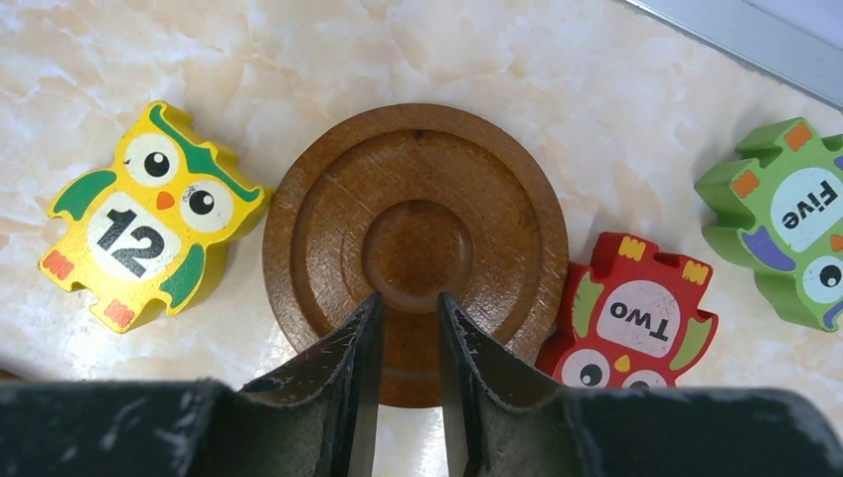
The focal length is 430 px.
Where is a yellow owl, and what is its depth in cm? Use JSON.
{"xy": [138, 224], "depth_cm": 14.2}
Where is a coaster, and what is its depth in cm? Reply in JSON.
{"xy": [416, 219], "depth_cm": 15.8}
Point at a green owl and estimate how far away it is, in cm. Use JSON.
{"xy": [786, 224], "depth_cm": 15.2}
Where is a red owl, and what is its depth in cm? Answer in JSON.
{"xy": [625, 319], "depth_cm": 15.1}
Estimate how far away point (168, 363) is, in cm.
16.3
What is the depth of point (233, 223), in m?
0.143
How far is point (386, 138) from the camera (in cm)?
15.3
